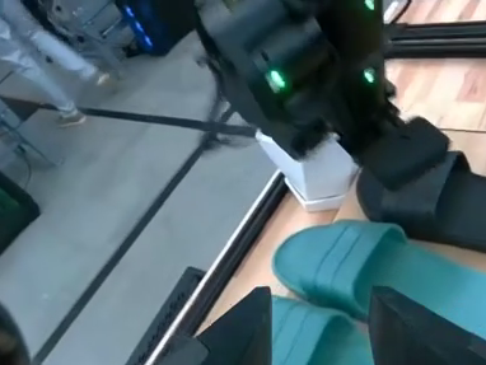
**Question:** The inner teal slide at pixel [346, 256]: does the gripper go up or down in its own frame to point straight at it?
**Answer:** You'd move down.

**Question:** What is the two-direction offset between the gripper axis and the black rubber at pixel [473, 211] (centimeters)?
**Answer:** Move 18.7 cm right and 7.1 cm down.

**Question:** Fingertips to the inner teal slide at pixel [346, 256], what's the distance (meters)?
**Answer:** I estimate 0.335 m.

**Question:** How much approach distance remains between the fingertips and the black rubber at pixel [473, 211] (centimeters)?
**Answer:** Roughly 31.7 cm.

